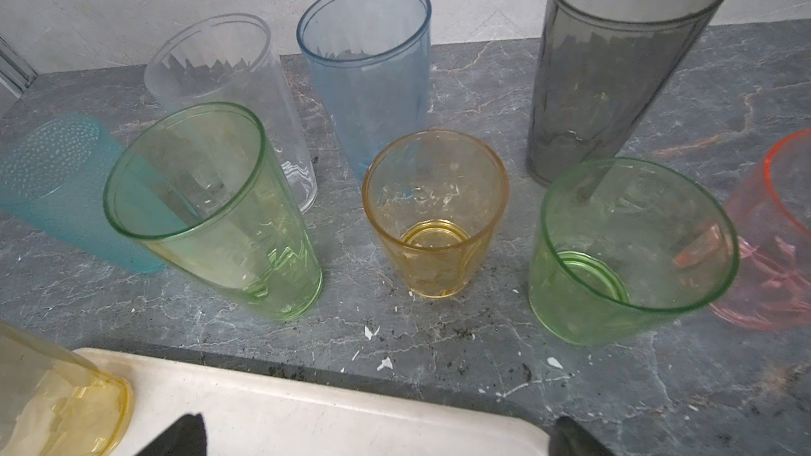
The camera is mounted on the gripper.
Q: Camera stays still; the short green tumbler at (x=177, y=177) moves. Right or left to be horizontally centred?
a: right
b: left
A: a
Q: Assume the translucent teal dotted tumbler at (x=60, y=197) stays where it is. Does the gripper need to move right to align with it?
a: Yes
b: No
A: b
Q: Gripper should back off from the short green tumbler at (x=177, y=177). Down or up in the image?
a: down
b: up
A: a
